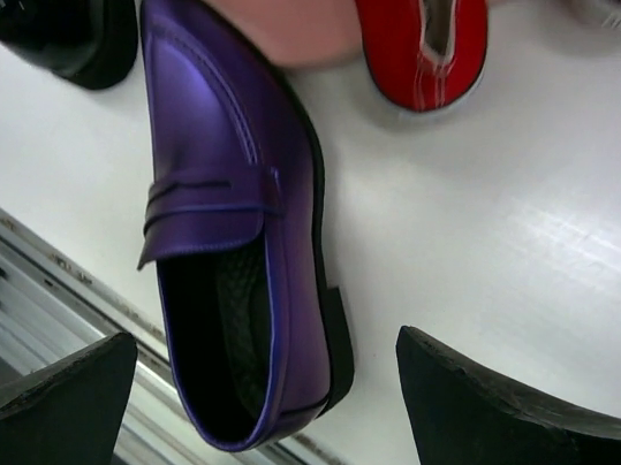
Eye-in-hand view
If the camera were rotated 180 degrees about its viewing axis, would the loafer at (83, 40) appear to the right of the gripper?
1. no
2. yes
2
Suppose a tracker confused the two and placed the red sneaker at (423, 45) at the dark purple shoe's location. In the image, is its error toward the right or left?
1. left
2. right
1
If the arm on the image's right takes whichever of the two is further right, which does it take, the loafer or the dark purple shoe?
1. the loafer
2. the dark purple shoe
2
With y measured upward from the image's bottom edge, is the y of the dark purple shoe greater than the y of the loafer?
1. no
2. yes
1
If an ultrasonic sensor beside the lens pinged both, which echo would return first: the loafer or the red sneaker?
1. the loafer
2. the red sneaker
2
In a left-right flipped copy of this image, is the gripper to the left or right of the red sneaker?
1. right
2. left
1
